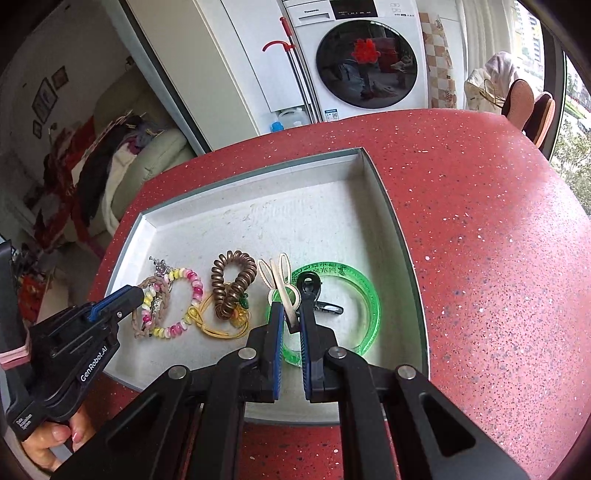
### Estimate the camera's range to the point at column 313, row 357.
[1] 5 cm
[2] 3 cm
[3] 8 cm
[3]

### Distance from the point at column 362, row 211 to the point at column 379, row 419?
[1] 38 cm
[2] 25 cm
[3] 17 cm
[3]

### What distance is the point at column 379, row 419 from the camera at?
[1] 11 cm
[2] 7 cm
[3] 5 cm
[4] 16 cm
[3]

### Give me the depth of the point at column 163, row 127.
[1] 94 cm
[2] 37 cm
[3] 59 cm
[1]

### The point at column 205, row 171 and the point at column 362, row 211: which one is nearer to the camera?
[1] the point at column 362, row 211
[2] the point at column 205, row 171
[1]

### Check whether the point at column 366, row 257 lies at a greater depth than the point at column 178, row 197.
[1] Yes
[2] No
[2]

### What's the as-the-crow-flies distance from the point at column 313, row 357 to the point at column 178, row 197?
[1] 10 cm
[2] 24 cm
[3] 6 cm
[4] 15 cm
[2]

